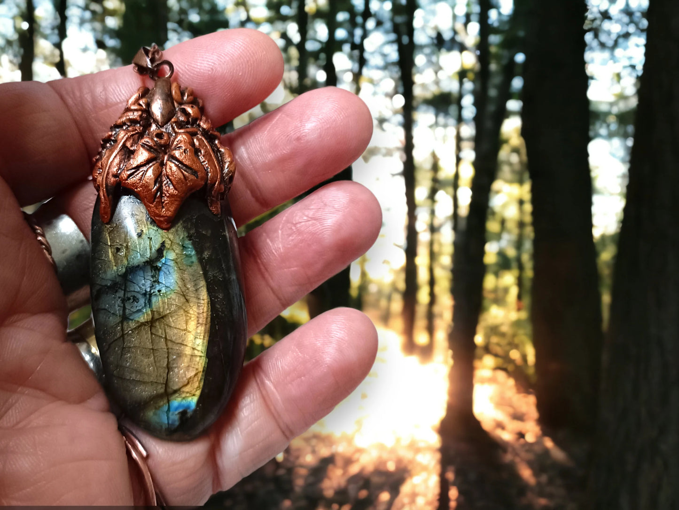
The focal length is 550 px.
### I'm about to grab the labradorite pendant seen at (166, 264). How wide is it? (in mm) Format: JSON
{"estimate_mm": 27}

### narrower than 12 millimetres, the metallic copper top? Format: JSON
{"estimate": false}

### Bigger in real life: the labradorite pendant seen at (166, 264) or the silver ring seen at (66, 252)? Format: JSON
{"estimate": "labradorite pendant"}

